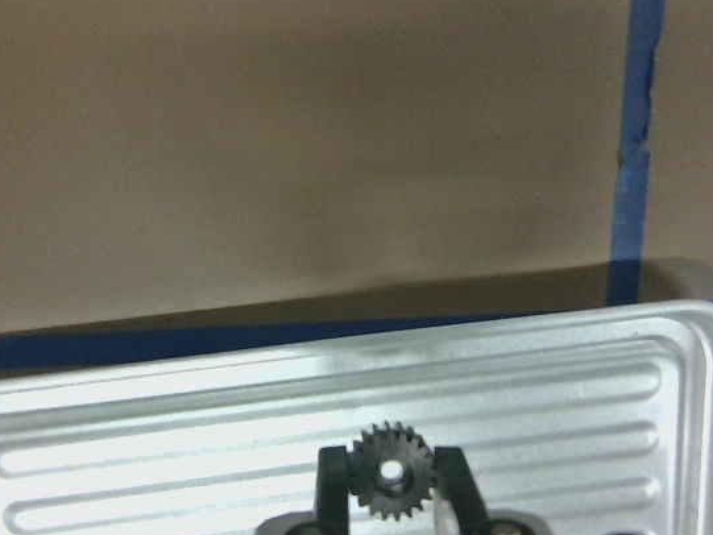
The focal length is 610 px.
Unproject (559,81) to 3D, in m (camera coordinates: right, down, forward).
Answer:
(0.057, -0.052, 0.173)

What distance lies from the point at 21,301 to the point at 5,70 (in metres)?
0.063

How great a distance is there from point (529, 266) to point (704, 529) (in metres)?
0.114

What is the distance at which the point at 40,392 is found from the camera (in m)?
0.176

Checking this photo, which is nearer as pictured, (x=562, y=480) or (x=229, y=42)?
(x=229, y=42)

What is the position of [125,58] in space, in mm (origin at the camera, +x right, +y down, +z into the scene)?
(-61, -55, 161)

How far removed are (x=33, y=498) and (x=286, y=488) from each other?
0.076 m

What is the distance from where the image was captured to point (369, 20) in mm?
165

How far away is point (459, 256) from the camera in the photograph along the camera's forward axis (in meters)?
0.181

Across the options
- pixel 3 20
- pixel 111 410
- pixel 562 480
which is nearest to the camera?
pixel 3 20

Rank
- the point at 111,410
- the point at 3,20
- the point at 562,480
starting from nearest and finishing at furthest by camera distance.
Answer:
the point at 3,20 < the point at 111,410 < the point at 562,480

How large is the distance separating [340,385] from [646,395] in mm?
98

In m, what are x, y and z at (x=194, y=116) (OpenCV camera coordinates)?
(-0.044, -0.041, 0.166)

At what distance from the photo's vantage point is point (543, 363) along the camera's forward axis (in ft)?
0.623

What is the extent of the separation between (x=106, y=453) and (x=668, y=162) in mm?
188

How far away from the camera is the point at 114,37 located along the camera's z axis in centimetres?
16.0

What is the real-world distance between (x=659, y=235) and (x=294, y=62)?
4.69 inches

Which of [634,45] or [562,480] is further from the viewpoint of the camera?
[562,480]

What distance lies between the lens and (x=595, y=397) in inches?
7.65

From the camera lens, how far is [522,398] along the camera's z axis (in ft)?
0.630

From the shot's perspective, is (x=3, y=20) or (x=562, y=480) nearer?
(x=3, y=20)

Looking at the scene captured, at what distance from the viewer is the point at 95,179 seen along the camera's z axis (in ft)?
0.548

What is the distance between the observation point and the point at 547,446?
0.197 metres
